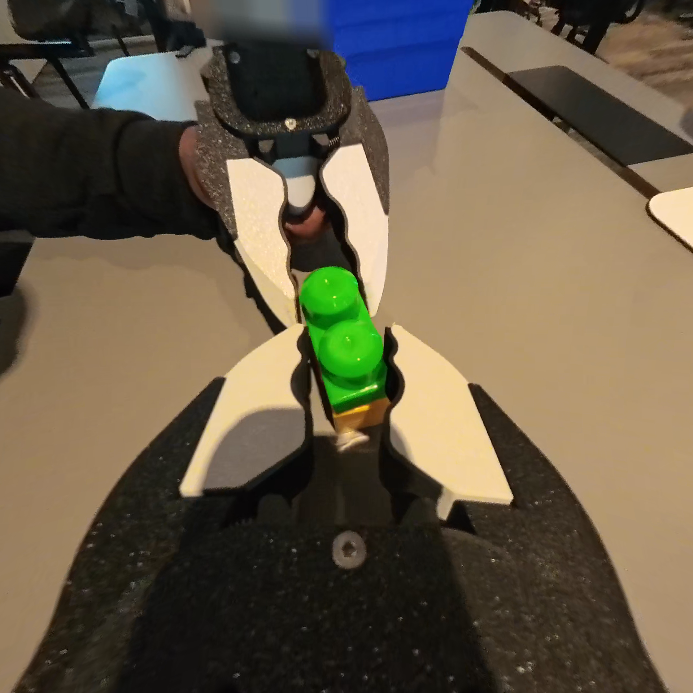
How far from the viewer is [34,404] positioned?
19.5cm

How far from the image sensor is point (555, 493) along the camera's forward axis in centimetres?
6.1

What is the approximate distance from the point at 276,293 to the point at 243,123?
8.6cm

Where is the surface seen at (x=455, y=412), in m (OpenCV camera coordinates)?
(0.030, 0.018, 0.080)

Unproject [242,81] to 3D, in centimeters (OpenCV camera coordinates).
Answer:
(-5.2, -13.2, 14.5)

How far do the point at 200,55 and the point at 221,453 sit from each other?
0.724 m

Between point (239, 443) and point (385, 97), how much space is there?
1.646 feet

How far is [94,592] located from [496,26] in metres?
0.857

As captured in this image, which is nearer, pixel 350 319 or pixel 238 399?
pixel 238 399

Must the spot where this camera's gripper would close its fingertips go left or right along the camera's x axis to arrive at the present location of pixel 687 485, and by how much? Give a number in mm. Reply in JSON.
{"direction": "right", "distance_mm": 189}

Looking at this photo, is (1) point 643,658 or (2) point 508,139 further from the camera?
(2) point 508,139

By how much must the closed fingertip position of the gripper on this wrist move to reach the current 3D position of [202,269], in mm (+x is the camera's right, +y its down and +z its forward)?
(-125, -56, 109)

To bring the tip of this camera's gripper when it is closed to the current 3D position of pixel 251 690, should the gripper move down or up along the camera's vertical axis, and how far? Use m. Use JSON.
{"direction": "down", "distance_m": 0.053}

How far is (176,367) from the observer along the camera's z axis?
0.206 meters

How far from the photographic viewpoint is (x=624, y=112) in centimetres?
36.7

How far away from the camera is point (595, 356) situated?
202 millimetres

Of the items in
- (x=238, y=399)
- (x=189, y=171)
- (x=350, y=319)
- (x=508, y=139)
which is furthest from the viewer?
(x=508, y=139)

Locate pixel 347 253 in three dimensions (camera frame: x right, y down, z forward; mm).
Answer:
(1, -52, 163)

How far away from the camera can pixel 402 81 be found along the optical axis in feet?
1.283

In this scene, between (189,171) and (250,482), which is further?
(189,171)

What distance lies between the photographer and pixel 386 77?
38.1 centimetres

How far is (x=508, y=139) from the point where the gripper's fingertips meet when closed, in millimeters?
361

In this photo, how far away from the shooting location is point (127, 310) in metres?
0.233

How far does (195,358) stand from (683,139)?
1.854ft

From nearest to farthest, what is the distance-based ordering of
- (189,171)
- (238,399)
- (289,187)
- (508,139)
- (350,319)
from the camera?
(238,399)
(350,319)
(289,187)
(189,171)
(508,139)

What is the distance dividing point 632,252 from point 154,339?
0.397 meters

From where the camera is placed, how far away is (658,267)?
239 mm
